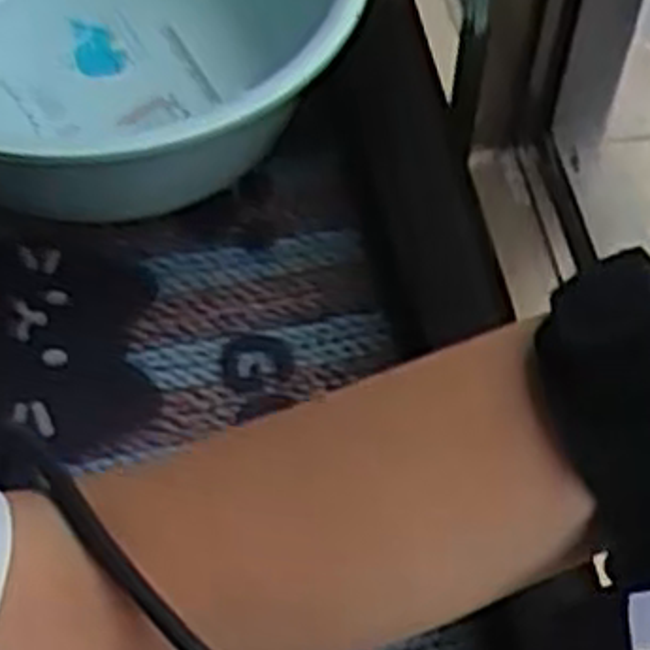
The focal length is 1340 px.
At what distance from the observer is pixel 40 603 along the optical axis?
29.9 centimetres

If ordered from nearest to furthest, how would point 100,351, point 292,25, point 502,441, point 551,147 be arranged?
point 502,441
point 551,147
point 100,351
point 292,25

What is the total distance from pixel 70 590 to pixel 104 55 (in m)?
0.714

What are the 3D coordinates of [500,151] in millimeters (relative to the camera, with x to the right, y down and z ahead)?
(93, -92, 711)

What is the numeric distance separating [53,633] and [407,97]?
584 millimetres

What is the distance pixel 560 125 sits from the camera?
677 millimetres

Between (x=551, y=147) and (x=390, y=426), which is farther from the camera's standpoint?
(x=551, y=147)

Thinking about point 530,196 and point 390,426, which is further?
point 530,196

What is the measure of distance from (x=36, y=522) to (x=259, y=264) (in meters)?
0.566

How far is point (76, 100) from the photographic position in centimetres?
93.2

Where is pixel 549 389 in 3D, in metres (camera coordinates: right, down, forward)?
(0.047, 0.013, 0.280)

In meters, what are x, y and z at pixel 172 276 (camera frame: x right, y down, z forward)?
(-0.097, -0.031, 0.862)

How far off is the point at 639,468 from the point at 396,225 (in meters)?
0.589

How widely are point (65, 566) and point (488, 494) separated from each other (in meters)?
0.096

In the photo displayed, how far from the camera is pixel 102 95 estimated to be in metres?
0.934

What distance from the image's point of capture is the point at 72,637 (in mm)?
296

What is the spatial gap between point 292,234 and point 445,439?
23.33 inches

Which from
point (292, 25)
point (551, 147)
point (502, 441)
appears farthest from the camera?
point (292, 25)

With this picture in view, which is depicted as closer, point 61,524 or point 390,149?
point 61,524

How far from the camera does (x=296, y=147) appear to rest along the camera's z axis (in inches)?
35.30

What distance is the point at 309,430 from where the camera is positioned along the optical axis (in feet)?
1.006

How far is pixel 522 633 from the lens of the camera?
2.371ft

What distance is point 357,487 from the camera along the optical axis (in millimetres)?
299
